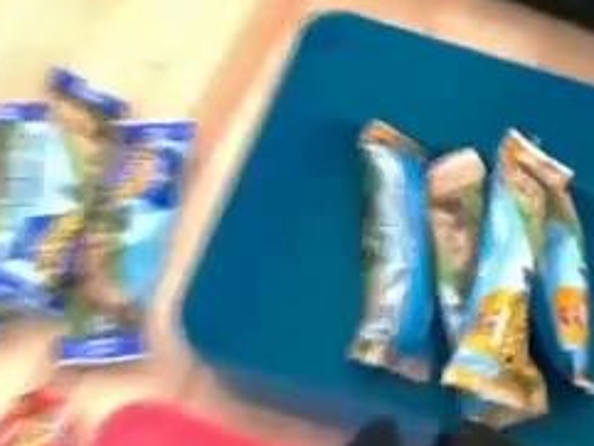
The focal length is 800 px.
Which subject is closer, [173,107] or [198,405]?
[198,405]

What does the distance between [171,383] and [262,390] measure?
0.168ft

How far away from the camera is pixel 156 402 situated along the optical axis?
35.8cm

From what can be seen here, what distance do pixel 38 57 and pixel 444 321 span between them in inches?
10.17

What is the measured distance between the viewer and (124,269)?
378 millimetres

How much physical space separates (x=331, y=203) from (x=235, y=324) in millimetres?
82

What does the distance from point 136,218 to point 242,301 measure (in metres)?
0.063

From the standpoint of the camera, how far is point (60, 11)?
1.525 ft

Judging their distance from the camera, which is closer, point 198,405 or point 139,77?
point 198,405

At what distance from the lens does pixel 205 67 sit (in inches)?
17.72

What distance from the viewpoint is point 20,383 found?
36.1 cm

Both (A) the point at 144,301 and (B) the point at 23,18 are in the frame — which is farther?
(B) the point at 23,18

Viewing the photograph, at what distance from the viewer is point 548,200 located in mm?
363

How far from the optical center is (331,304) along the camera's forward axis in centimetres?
38.2

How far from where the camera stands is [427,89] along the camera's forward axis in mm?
388

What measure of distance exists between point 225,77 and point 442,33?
0.126 m

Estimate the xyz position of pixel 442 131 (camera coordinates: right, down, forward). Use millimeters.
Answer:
(72, -44, 402)

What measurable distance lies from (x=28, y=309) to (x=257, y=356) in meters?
0.106

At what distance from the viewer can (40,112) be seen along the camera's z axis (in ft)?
1.344

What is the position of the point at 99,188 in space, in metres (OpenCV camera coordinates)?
(-0.091, -0.015, 0.384)

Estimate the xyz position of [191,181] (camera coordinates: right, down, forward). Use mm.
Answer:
(-53, -20, 415)
